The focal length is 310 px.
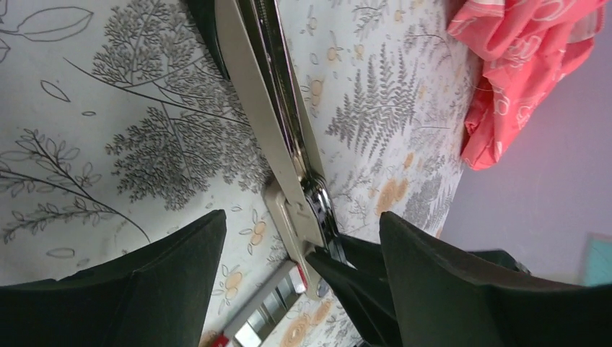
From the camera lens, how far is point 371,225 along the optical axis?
34.5 centimetres

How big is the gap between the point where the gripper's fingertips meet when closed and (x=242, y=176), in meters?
0.045

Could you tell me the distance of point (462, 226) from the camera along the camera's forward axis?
0.700 m

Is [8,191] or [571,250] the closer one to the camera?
[8,191]

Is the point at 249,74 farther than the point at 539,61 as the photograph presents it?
No

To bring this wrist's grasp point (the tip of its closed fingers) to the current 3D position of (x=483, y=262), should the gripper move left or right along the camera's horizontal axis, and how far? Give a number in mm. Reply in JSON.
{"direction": "right", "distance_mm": 52}

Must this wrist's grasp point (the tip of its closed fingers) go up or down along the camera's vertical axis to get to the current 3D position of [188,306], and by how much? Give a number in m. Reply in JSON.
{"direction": "down", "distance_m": 0.024}

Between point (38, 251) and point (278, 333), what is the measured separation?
20.0 cm

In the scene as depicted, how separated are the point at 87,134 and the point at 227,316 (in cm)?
14.4

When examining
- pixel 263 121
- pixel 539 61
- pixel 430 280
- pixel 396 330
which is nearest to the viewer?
pixel 430 280

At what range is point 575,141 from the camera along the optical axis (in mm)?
577

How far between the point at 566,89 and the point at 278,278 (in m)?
0.668

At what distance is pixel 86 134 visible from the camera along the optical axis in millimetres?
108

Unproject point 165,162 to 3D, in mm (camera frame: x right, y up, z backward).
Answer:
(-62, 6, -135)

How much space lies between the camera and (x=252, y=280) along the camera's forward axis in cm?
21.0

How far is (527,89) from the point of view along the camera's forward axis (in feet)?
1.426

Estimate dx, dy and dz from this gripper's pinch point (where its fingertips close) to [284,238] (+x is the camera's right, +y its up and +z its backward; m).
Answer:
(-0.014, -0.024, -0.065)

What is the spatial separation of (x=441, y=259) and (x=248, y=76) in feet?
0.337

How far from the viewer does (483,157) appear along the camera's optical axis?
534 millimetres

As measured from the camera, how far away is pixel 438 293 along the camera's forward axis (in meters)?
0.084

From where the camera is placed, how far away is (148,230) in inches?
5.46

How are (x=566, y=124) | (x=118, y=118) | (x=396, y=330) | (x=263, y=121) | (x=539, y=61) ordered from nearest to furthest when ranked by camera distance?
(x=118, y=118), (x=263, y=121), (x=396, y=330), (x=539, y=61), (x=566, y=124)

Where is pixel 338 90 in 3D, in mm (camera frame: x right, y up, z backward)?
(22, 60, -216)

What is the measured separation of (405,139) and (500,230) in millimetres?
464

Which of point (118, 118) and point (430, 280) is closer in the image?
point (430, 280)

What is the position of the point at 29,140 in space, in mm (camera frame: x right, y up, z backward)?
(-88, 11, -97)

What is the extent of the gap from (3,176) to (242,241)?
115 mm
